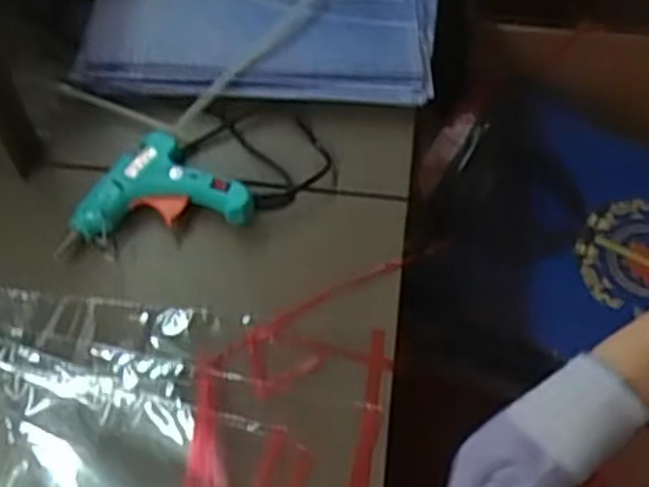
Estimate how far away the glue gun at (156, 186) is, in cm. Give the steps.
Edge pixels: (68, 223), (252, 194)
Actual size ≈ 14.3 cm
Size in the image = √((252 - 68)² + (223 - 194)²) = 186 px
Focal length ≈ 820 px
Distance = focal length · actual size / size in the image = 820 · 14.3 / 186 = 63.0 cm
